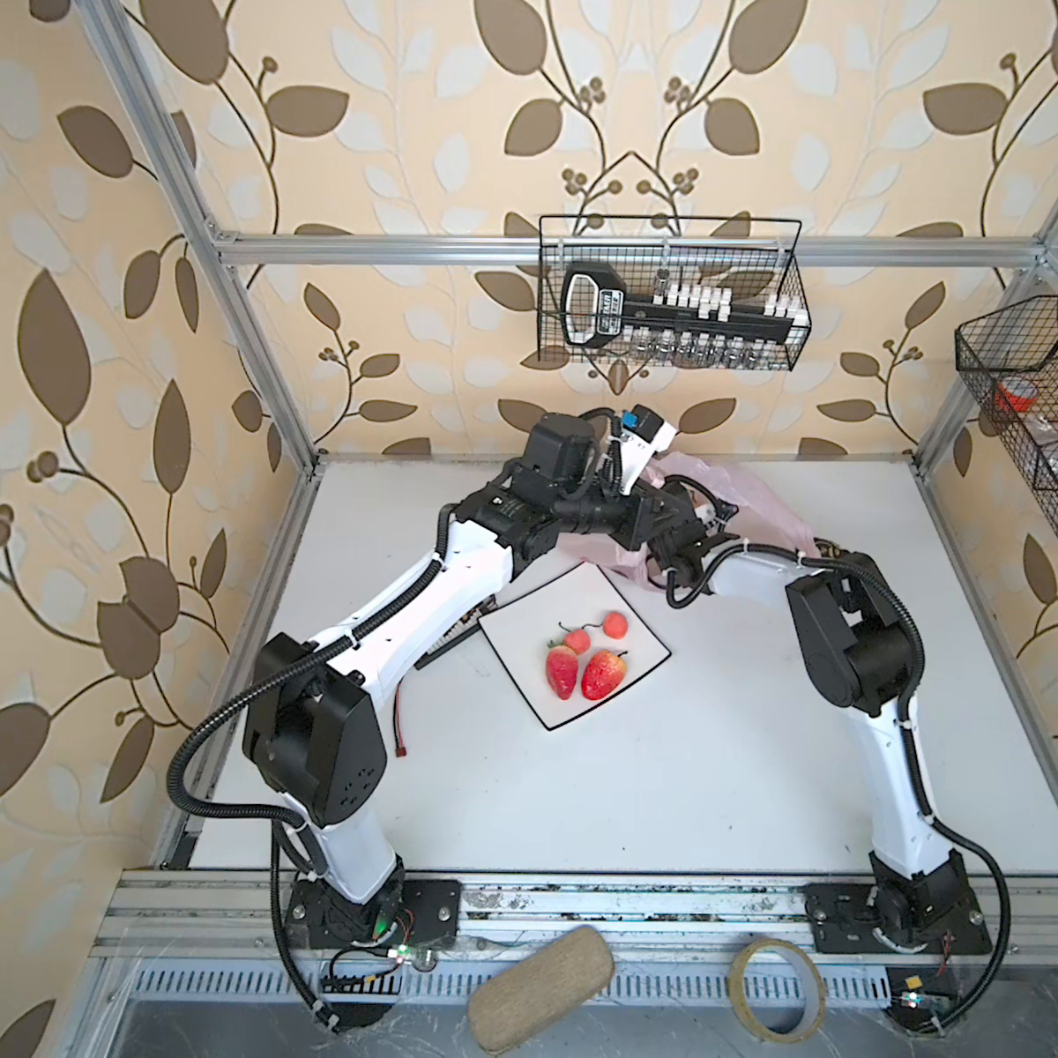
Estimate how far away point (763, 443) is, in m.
1.242
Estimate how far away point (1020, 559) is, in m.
1.012
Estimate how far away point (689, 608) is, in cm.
76.0
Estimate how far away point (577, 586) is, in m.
1.038
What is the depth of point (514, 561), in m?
0.588
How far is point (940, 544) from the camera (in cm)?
110.6
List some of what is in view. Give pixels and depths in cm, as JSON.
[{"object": "black socket set tool", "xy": [597, 308], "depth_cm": 85.9}]
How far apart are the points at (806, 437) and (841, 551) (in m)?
0.270
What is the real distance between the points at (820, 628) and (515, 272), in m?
0.685
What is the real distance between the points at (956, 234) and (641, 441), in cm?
63.1
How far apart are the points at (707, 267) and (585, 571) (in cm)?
49.3
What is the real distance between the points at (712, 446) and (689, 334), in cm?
38.7
